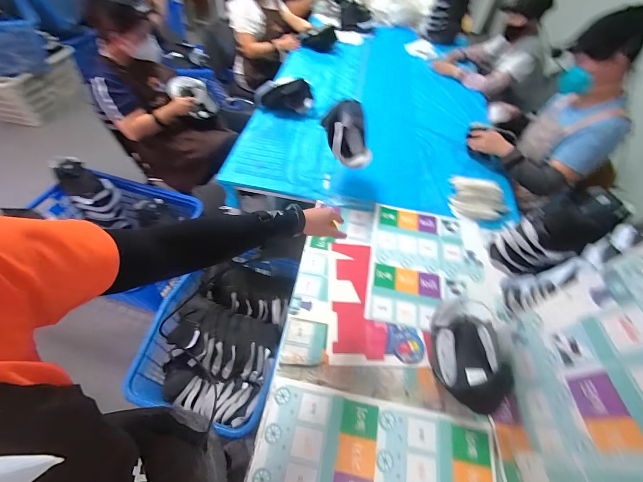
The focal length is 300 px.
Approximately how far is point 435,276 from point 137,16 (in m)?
1.57

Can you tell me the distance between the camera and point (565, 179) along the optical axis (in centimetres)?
125.2

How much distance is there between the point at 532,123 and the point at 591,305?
1.19 metres

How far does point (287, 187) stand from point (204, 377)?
0.88 meters

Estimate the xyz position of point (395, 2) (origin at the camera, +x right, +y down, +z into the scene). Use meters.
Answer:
(0.565, -1.820, 2.252)

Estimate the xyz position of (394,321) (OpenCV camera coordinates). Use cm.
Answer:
(21.8, 23.8, 87.6)

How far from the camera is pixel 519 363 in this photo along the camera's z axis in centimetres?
71.8

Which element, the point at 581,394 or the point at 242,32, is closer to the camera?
the point at 581,394

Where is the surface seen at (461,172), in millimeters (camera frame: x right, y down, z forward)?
(604, -294, 1271)

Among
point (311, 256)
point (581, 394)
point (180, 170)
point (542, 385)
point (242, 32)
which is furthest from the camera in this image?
point (242, 32)

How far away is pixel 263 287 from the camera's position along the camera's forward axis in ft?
4.68

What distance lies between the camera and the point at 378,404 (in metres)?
0.73

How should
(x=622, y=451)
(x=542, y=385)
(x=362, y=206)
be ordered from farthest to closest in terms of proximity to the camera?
(x=362, y=206) → (x=542, y=385) → (x=622, y=451)

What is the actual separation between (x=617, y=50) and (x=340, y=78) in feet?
4.09

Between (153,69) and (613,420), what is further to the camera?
(153,69)

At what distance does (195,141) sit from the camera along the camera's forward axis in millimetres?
1536

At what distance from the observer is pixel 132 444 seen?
325 mm

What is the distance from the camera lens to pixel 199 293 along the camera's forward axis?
4.483ft

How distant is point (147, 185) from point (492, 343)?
1749 mm

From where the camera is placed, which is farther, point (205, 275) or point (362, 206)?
point (205, 275)

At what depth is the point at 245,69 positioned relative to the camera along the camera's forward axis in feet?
6.99

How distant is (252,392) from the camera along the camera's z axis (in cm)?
117.5

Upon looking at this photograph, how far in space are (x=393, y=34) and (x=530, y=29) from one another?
3.076 feet
